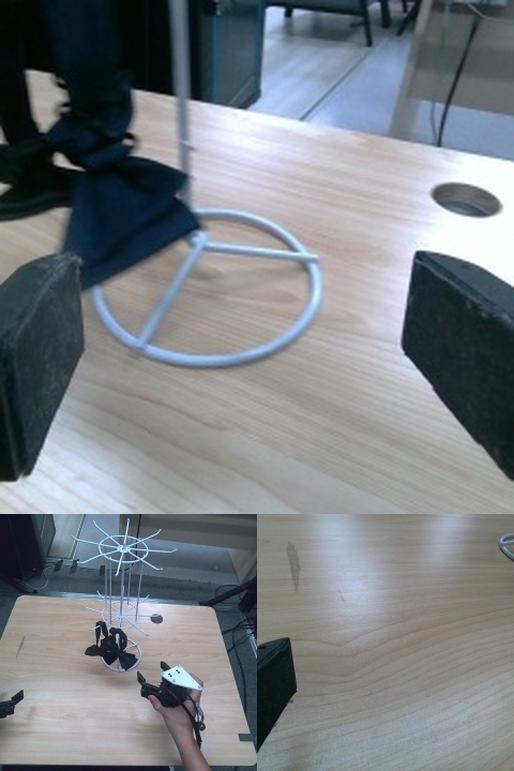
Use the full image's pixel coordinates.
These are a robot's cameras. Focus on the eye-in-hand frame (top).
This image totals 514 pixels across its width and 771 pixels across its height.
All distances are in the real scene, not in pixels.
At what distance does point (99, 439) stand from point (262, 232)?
17.5cm

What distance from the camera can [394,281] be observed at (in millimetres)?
295

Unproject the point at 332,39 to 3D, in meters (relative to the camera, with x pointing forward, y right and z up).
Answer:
(3.074, 0.483, 1.408)

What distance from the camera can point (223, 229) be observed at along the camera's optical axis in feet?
1.066

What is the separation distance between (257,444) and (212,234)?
0.153m

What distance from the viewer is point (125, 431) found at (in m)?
0.204

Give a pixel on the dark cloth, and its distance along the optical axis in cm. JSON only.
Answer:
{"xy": [112, 211], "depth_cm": 20.0}

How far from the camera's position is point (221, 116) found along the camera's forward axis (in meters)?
0.475

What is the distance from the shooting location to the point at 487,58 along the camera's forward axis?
130.0 centimetres

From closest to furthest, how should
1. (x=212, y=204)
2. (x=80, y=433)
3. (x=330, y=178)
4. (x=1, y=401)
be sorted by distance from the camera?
(x=1, y=401) < (x=80, y=433) < (x=212, y=204) < (x=330, y=178)

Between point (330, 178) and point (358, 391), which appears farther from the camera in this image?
point (330, 178)

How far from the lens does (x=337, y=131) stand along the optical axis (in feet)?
1.508

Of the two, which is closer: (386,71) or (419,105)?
(419,105)

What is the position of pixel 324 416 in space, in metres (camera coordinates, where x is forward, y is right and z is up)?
(0.219, 0.030, -0.074)

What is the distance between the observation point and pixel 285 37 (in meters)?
3.082

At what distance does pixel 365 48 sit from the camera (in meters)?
2.947

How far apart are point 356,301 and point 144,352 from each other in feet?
0.412

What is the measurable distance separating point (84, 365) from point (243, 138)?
0.913 ft
